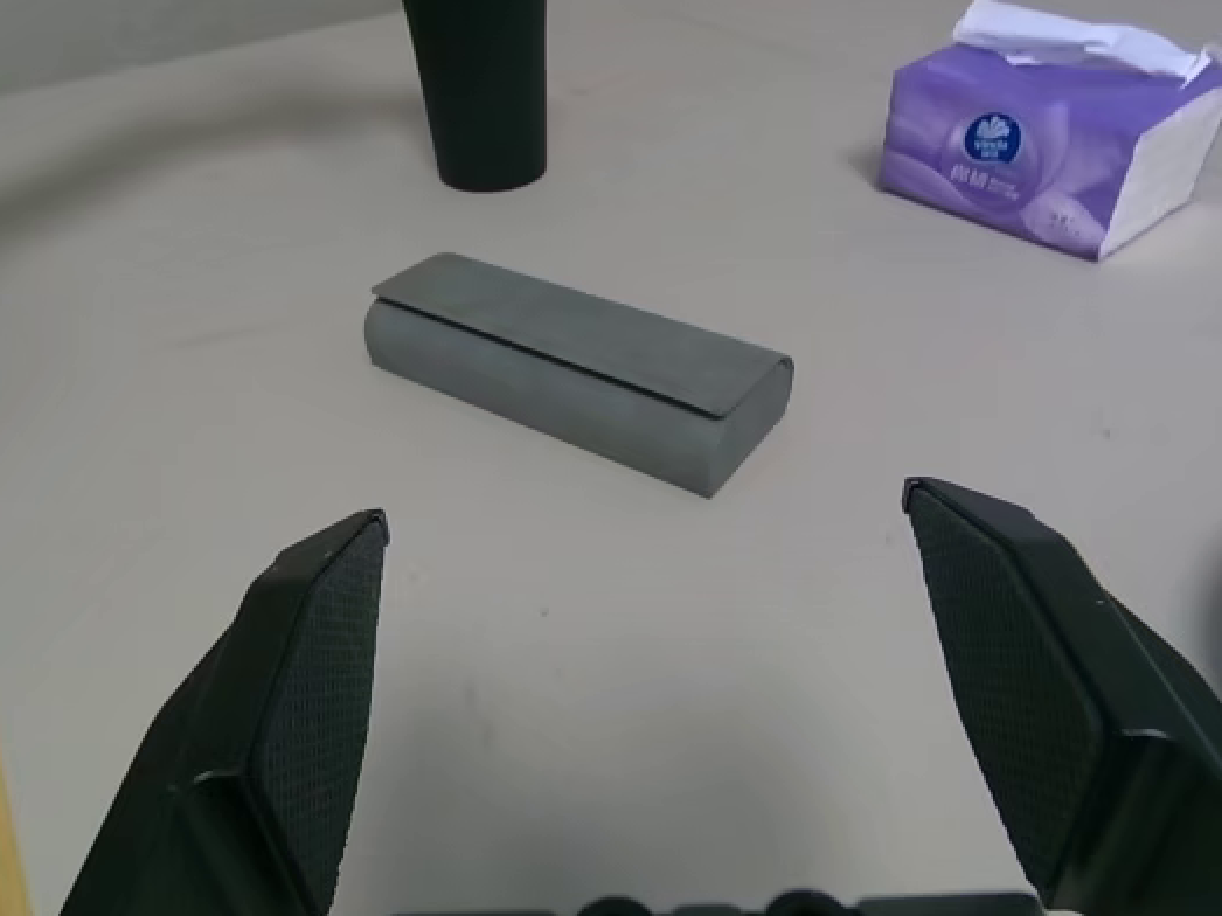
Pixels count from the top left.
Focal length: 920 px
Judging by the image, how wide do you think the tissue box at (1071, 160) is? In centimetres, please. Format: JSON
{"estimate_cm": 8.0}

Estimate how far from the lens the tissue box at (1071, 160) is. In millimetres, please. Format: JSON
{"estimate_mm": 394}

